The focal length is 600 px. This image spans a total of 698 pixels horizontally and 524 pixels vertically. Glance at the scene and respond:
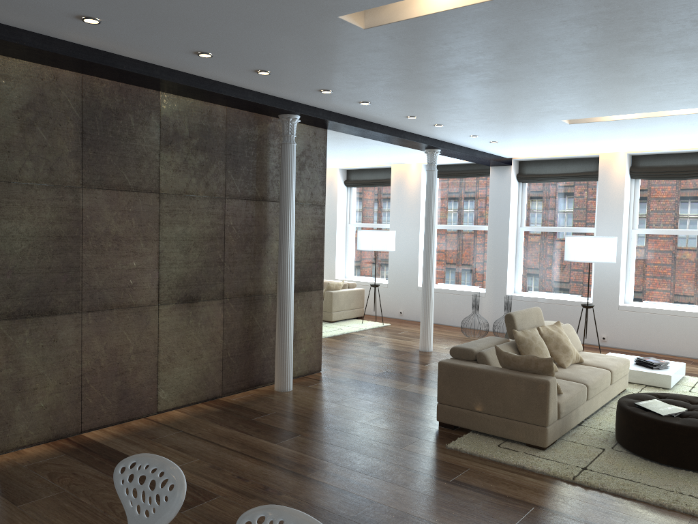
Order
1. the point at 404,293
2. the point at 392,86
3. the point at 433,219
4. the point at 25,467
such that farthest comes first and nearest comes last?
the point at 404,293, the point at 433,219, the point at 392,86, the point at 25,467

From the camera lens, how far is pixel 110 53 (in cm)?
451

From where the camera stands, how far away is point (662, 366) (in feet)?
23.3

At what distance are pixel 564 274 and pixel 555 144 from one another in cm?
257

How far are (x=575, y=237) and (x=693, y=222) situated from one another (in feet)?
6.63

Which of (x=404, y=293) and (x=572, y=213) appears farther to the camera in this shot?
(x=404, y=293)

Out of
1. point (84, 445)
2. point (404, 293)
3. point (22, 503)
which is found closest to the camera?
point (22, 503)

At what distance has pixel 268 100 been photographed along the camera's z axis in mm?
5795

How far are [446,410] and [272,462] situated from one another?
1.66 metres

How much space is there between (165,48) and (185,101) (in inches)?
47.5

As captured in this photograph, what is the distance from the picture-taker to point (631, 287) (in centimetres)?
952

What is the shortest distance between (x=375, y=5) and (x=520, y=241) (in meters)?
7.82

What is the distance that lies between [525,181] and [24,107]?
812 centimetres

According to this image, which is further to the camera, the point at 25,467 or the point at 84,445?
the point at 84,445

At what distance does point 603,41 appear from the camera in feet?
12.9

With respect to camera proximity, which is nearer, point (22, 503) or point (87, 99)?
point (22, 503)

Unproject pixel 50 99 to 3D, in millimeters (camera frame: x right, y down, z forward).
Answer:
(-2276, -1233, 4603)

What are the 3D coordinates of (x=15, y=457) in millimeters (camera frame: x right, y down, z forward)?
(-2441, 1429, 4423)

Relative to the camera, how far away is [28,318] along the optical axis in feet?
15.0

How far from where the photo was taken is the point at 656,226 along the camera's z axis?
9317 millimetres

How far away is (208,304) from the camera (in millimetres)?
5907

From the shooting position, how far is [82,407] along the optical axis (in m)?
4.94

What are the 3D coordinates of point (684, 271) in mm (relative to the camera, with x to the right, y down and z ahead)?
(5033, 138, 9062)
